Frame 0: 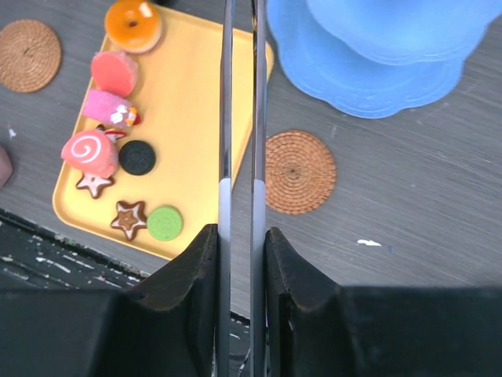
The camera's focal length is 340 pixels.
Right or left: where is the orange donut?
Left
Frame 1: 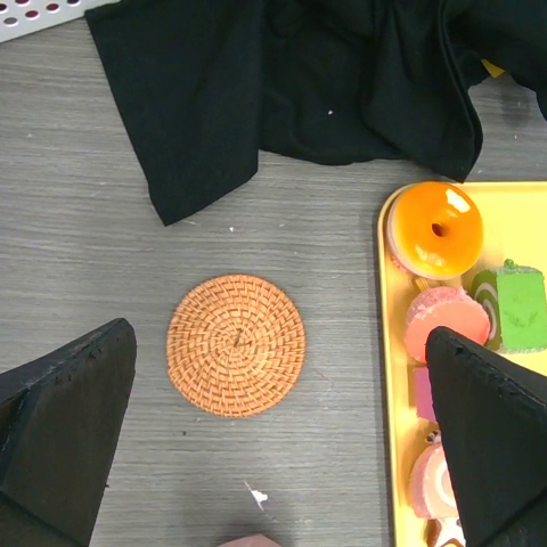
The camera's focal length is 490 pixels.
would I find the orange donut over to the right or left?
Right
